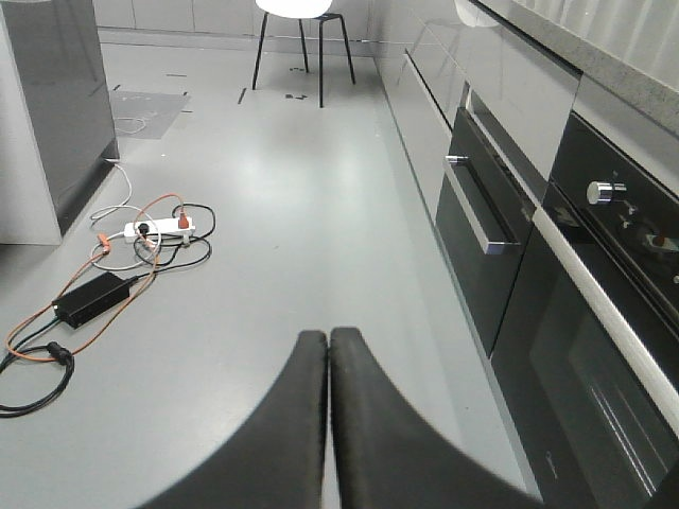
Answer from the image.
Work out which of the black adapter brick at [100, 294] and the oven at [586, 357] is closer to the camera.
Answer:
I'd say the oven.
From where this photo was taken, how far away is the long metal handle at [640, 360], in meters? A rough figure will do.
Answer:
It's about 0.61 m away.
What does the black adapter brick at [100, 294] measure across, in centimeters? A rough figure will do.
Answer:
9 cm wide.
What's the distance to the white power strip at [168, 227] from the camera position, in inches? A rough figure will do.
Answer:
Maybe 68 in.
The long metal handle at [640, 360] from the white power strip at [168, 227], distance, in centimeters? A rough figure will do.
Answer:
I'd say 144 cm.
